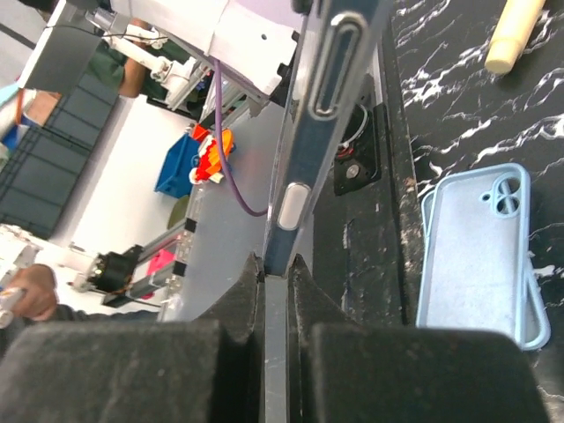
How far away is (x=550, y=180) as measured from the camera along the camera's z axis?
0.273 meters

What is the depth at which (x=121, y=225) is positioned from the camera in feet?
7.433

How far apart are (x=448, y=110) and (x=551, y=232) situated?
179 mm

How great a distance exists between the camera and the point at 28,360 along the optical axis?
0.032m

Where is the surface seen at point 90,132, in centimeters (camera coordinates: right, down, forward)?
(-125.0, -53.6, 223.0)

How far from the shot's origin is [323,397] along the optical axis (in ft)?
0.100

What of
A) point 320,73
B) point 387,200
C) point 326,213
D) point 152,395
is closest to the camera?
point 152,395

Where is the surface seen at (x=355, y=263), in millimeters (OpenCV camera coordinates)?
(83, 56, 394)

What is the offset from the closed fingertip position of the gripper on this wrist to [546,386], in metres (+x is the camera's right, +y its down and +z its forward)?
(0.175, 0.093, 0.076)

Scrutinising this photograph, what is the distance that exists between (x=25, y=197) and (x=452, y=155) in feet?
7.238

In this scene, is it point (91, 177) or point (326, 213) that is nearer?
point (326, 213)

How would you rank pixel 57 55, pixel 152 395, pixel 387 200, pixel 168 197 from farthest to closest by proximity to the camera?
1. pixel 168 197
2. pixel 57 55
3. pixel 387 200
4. pixel 152 395

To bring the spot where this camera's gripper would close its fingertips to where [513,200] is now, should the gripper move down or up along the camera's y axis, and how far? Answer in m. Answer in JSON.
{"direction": "up", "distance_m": 0.032}

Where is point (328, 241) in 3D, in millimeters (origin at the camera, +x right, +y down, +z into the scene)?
(58, 34, 440)

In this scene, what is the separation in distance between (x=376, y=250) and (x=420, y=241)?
48 millimetres

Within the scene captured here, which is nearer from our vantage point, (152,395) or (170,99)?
(152,395)

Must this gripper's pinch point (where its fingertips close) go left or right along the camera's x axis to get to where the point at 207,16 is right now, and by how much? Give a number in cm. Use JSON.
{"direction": "left", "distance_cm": 7.7}

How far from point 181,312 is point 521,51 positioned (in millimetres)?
652

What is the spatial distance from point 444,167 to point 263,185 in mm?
344

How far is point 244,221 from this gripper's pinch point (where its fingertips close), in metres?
0.489

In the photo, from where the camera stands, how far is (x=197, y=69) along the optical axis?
4.214 ft

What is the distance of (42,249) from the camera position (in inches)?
31.36

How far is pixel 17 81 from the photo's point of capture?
2439 mm

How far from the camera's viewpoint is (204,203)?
81.6 centimetres

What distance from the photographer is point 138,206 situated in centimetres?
237.5

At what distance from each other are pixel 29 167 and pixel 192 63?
128.2cm

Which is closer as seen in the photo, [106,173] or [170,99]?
[170,99]
